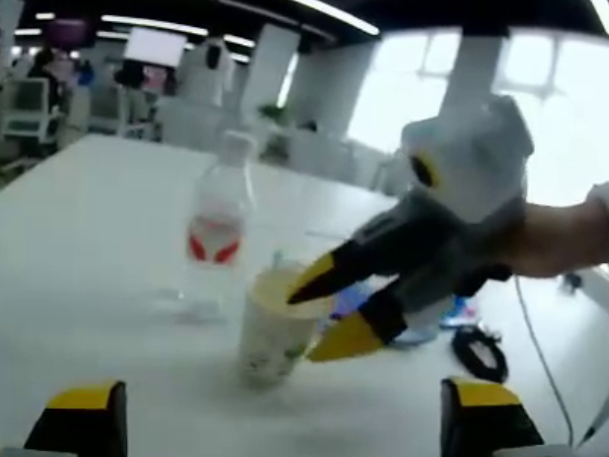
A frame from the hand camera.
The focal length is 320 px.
Which one's nearer, pixel [262, 282] or the paper cup seen at [274, 326]?

The paper cup seen at [274, 326]

Along the viewing direction, how far away is the white table seen at [32, 270]? Give it in m.

0.248 m

Can you tell me whether pixel [115, 52] or pixel [293, 369] is closer to the camera?

Pixel [293, 369]

Depth estimate for pixel [112, 149], please. Give it in m.

0.774 m

what is distance of pixel [474, 248] to the camera
Give it in m.

0.182 m

